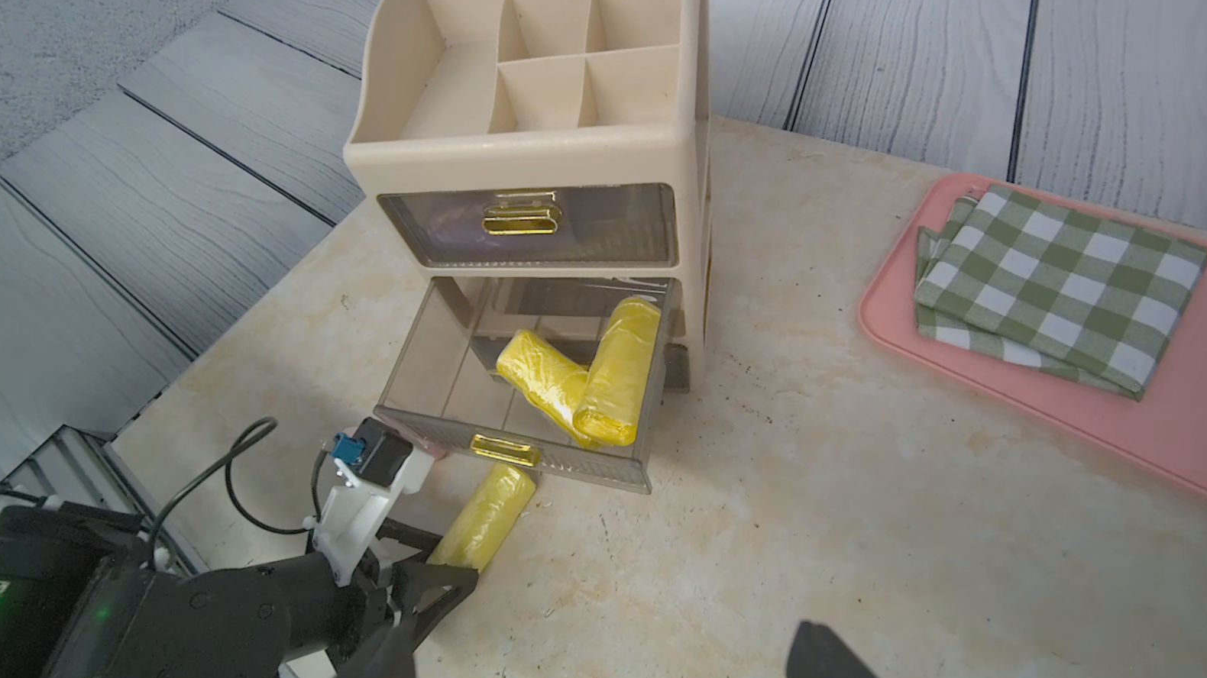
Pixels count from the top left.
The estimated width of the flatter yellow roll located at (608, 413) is 37 mm.
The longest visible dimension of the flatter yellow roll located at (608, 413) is 97 mm.
